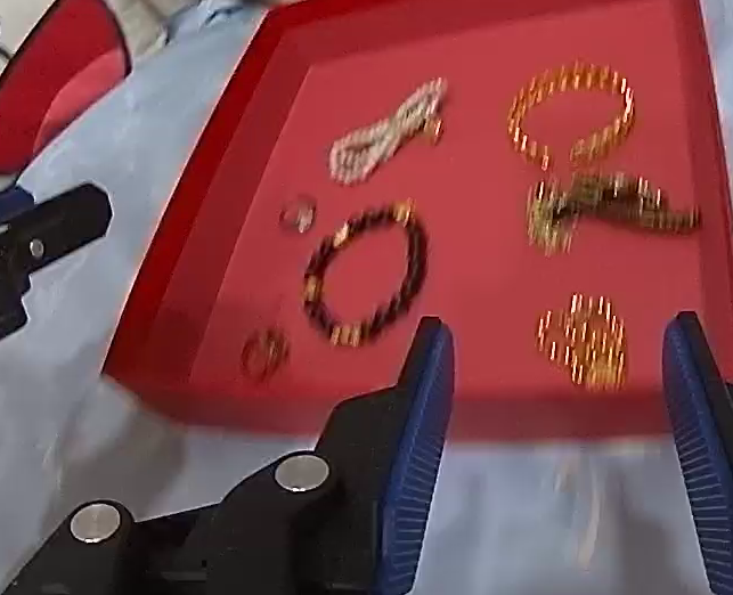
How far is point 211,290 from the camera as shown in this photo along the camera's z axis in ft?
1.129

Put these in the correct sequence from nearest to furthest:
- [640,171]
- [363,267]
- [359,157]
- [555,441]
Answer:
[555,441] < [640,171] < [363,267] < [359,157]

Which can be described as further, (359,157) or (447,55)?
(447,55)

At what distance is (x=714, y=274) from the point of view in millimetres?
229

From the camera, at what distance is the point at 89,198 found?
21.9cm

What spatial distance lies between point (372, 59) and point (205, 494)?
0.850ft

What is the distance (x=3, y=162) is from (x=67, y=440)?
31.2 centimetres

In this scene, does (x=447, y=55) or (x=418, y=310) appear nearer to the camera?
(x=418, y=310)

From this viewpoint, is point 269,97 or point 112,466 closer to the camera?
point 112,466

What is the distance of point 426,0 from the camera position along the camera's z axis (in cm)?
36.2

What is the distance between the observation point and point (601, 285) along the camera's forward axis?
254 millimetres

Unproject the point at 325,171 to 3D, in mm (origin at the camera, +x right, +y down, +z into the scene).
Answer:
(-22, -64, 362)

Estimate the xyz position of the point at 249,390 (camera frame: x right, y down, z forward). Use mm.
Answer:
(-42, 33, 244)

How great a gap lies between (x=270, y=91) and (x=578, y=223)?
0.204 meters

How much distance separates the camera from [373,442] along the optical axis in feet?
0.305

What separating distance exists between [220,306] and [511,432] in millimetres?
170

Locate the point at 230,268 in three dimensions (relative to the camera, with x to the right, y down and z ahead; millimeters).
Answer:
(-69, -13, 354)

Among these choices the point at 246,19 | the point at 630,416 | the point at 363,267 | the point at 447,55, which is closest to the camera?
the point at 630,416

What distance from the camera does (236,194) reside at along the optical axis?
36.5cm

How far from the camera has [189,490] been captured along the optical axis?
286 millimetres

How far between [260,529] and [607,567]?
15.6 centimetres

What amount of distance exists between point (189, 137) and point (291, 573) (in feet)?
1.399

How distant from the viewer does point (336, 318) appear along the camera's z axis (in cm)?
30.4
